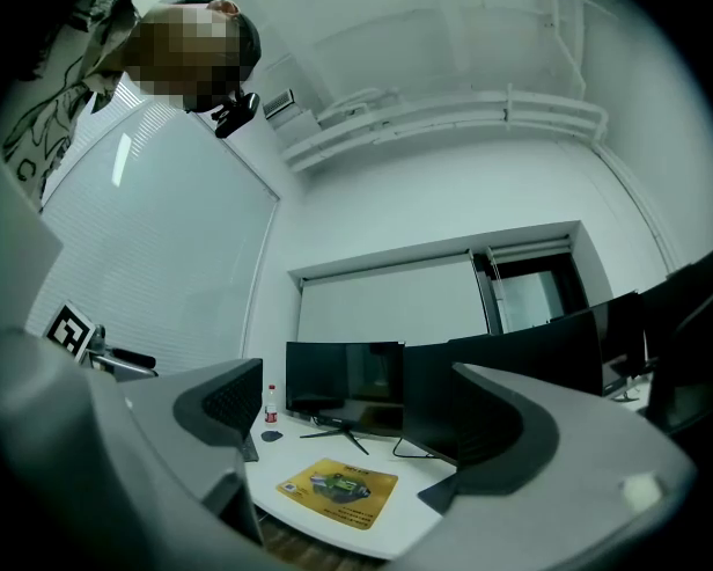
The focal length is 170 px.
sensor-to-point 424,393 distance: 453 millimeters
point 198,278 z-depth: 704 millimeters
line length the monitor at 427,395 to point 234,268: 1133 millimeters
